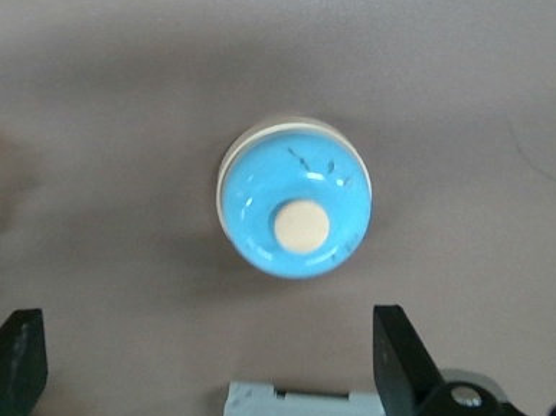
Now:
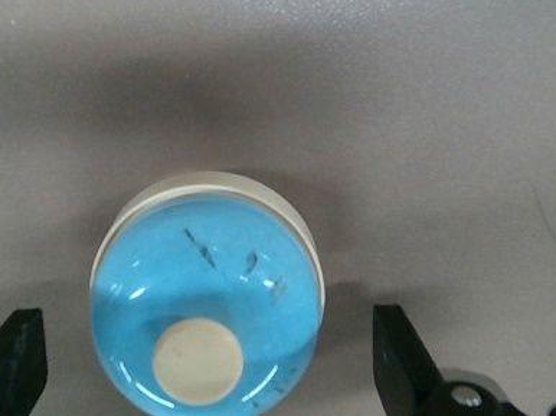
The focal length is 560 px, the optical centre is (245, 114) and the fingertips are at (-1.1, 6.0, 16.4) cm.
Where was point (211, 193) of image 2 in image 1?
[299, 128]
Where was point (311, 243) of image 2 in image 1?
[360, 159]
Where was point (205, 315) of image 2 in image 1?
[306, 197]
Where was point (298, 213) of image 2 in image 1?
[349, 141]
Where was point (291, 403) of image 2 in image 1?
[352, 263]
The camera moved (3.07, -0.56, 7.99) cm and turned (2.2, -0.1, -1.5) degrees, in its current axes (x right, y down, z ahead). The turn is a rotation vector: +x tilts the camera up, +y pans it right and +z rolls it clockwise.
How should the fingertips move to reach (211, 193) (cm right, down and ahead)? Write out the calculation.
Same point in image 1: (299, 128)
Lens distortion: small
Without the rotation = (299, 128) rotated by (-2.2, 0.1, 1.5) degrees = (299, 151)
Shift in x = 299 − 211 = 88 px
Pixels from centre = 299 − 245 = 54 px
Depth = (focal length × move right − pixels from centre × move ahead) ÷ shift = (560 × 3.07 − 54 × 7.99) ÷ 88 = (1719.2 − 431.46) ÷ 88 = 1287.74 ÷ 88 = 14.6 cm
Right of the camera = (x − centre x) × depth ÷ focal length = (211 − 245) × 14.6 ÷ 560 = -0.9 cm
Down from the camera = (y − centre y) × depth ÷ focal length = (193 − 114) × 14.6 ÷ 560 = 2.1 cm
From the fingertips = (right, down, depth) − fingertips = (-0.9, 2.1, 14.6) − (-1.1, 6.0, 16.4) = (0.2, -3.9, -1.8) cm
Between the fingers? no
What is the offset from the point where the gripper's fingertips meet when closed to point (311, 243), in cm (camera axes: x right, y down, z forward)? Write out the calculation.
Same point in image 1: (360, 159)
Lens distortion: small
Without the rotation = (360, 159) rotated by (-2.2, 0.1, 1.5) degrees = (360, 184)
Shift in y = 184 − 243 = -59 px
Pixels from centre = 184 − 114 = 70 px
Depth = (focal length × move down − pixels from centre × move ahead) ÷ shift = (560 × (-0.56) − 70 × 7.99) ÷ (-59) = (-313.6 − 559.3) ÷ (-59) = -872.9 ÷ (-59) = 14.8 cm
Right of the camera = (x − centre x) × depth ÷ focal length = (311 − 245) × 14.8 ÷ 560 = 1.7 cm
Down from the camera = (y − centre y) × depth ÷ focal length = (243 − 114) × 14.8 ÷ 560 = 3.4 cm
From the fingertips = (right, down, depth) − fingertips = (1.7, 3.4, 14.8) − (-1.1, 6.0, 16.4) = (2.8, -2.6, -1.6) cm
Between the fingers? no
